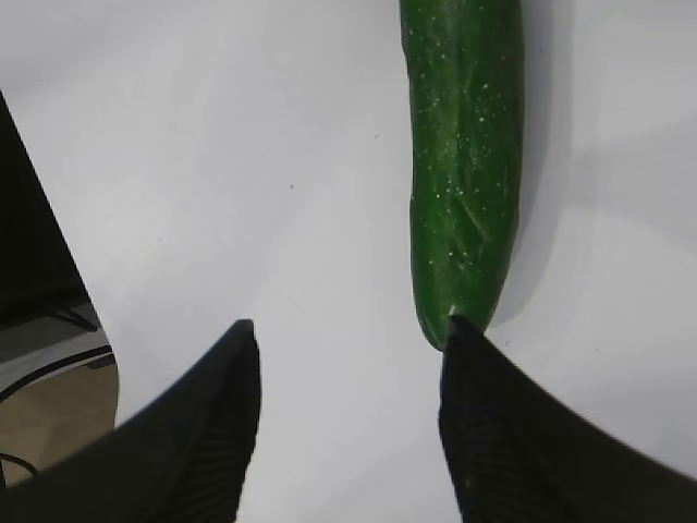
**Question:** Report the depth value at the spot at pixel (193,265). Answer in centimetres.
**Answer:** around 27.9 centimetres

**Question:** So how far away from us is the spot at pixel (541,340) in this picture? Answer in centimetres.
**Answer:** around 24.5 centimetres

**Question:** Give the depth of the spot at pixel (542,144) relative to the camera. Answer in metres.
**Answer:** around 0.232 metres

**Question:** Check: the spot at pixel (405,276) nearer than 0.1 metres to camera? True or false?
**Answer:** false

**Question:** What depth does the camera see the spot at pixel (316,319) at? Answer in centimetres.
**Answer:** around 26.9 centimetres

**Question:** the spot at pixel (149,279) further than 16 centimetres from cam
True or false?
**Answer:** true

